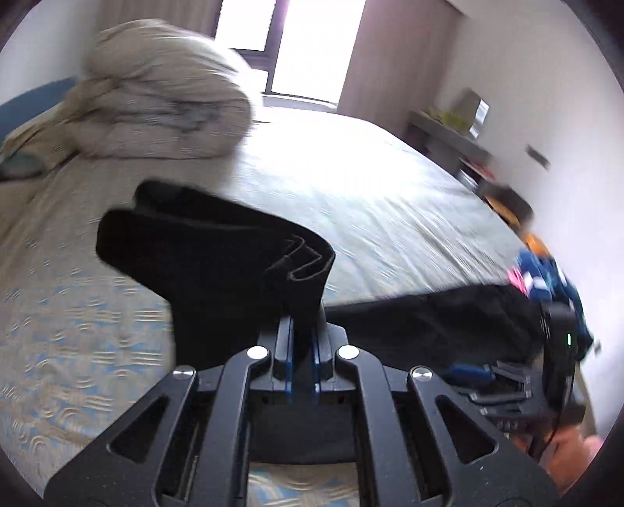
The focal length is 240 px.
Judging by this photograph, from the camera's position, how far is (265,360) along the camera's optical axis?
2.93 inches

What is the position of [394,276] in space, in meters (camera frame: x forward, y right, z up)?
(0.379, 0.153, -0.043)

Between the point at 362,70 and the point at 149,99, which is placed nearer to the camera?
the point at 149,99

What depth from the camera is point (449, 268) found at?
417 mm

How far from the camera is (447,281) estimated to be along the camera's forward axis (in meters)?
0.390

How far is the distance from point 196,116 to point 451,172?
2514 millimetres

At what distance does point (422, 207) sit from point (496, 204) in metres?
1.794

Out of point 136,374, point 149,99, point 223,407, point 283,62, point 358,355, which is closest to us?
point 223,407

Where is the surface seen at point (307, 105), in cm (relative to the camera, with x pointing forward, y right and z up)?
(198.5, 5.4, 138.1)

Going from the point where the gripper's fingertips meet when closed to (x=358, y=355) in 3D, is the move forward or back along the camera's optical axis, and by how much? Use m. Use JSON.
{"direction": "back", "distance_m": 0.055}

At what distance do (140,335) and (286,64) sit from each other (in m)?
2.441

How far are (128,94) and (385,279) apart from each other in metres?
0.787

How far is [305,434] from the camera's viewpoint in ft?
0.608

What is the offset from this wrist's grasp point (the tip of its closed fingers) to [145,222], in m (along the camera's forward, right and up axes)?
(0.031, -0.125, 0.057)

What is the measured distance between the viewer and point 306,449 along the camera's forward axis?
172 millimetres

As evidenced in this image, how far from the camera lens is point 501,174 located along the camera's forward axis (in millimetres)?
1707

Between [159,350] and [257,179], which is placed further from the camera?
[257,179]

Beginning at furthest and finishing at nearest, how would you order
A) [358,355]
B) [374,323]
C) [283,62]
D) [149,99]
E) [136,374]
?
[283,62]
[149,99]
[374,323]
[136,374]
[358,355]

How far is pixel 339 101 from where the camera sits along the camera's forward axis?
2.010m

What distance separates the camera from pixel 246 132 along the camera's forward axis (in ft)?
1.912

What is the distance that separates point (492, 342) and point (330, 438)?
296mm

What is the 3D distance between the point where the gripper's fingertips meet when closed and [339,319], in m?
0.178

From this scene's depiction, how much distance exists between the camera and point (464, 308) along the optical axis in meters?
0.318

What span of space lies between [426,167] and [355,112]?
5.273 feet

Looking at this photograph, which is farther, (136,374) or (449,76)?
(449,76)

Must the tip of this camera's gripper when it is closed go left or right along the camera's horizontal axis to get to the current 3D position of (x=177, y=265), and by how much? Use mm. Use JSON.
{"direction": "left", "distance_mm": 88}

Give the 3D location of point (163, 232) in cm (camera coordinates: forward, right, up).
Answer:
(16.1, -10.5, 1.4)
